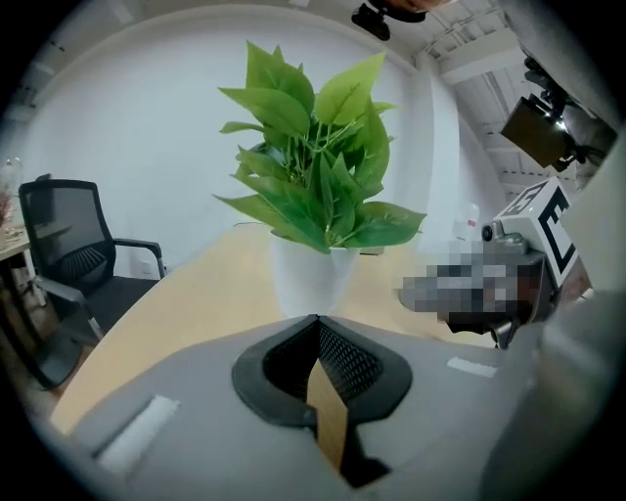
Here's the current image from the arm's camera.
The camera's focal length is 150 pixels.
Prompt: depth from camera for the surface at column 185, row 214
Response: 731 mm

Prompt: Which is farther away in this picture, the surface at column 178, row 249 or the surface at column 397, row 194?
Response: the surface at column 397, row 194

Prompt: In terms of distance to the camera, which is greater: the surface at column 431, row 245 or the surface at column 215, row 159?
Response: the surface at column 431, row 245

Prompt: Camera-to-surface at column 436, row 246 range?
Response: 1106 mm

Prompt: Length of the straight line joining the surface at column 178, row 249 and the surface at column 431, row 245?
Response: 1930 mm

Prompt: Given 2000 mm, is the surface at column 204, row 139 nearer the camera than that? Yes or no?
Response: yes

